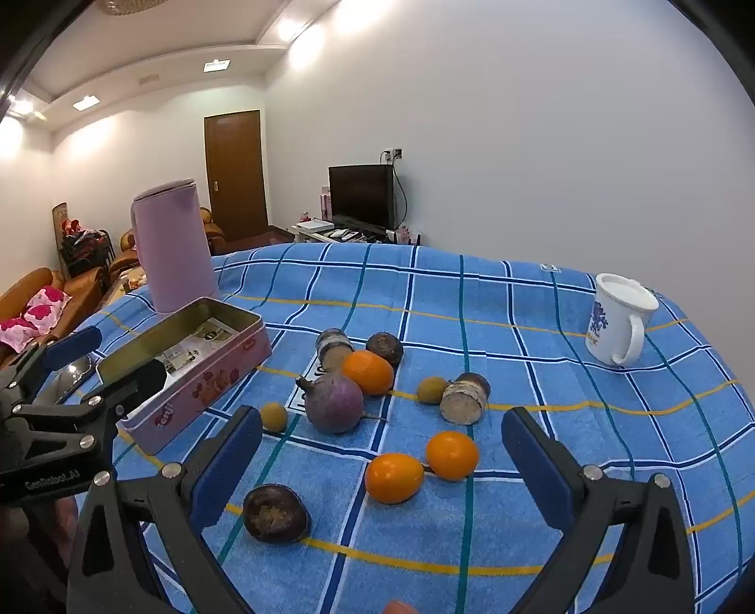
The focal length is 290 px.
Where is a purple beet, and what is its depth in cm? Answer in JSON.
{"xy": [334, 401], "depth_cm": 21.3}
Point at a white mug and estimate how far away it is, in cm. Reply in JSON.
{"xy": [625, 305], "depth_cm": 24.8}
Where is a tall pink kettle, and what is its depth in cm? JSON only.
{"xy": [169, 229], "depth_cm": 35.2}
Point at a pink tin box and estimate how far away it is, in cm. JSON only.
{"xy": [174, 408], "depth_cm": 21.3}
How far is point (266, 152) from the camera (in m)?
3.566
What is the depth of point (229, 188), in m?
3.549
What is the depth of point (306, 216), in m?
2.622
